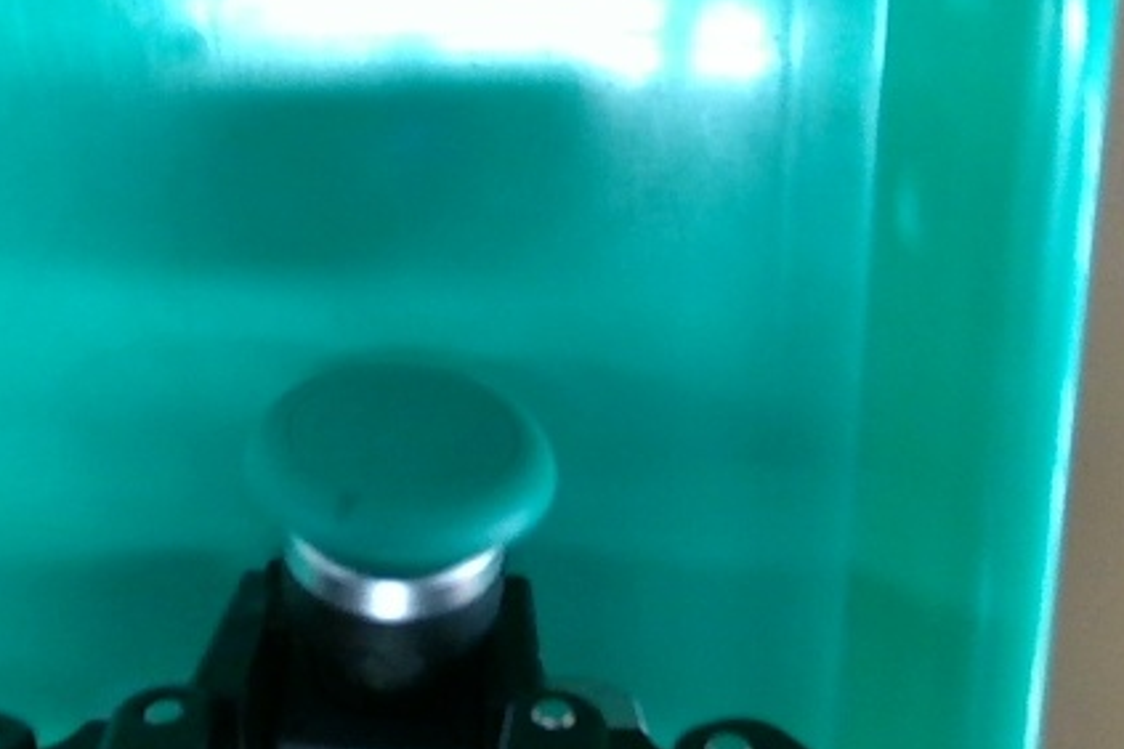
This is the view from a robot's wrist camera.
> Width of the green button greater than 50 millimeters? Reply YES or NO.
NO
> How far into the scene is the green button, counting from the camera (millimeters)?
131 millimeters
